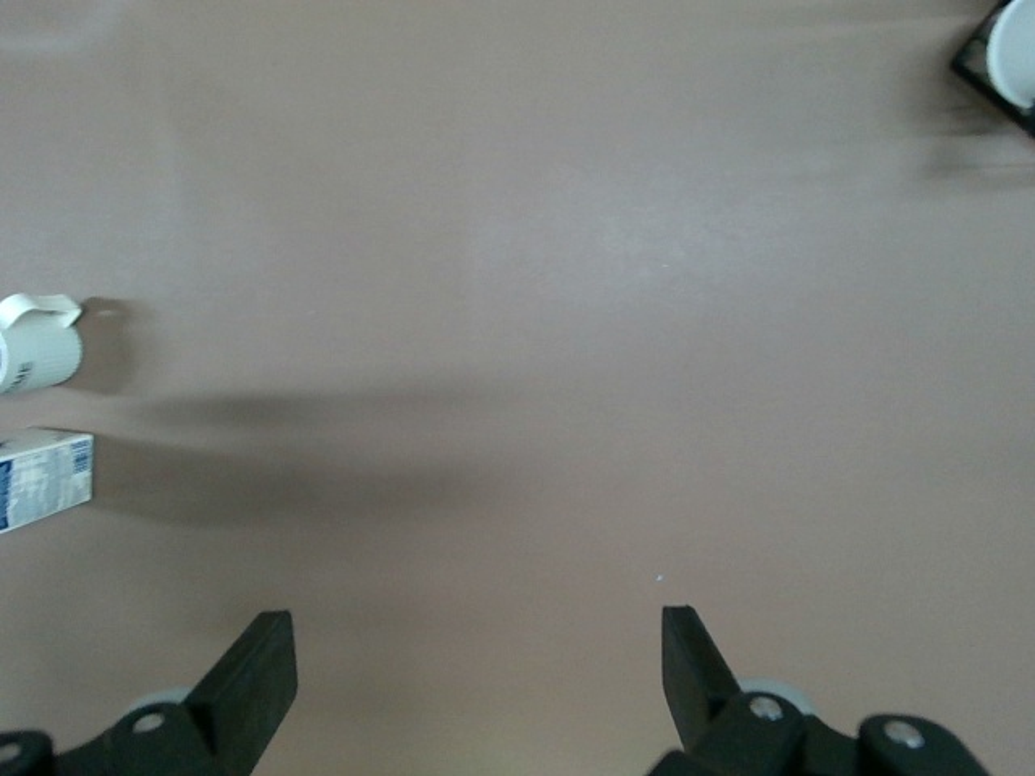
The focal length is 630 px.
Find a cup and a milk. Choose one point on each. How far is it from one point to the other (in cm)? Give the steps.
Cup: at (36, 343), depth ≈ 55.7 cm
Milk: at (41, 479), depth ≈ 57.5 cm
Gap in the image plane ≈ 12.5 cm
Depth gap = 57.5 − 55.7 = 1.8 cm
Total distance = √(gap in the image plane² + depth gap²) = √(12.5² + 1.8²) = 12.6 cm
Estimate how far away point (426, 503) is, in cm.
63.3
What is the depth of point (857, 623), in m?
0.63
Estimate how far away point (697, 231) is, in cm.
58.1
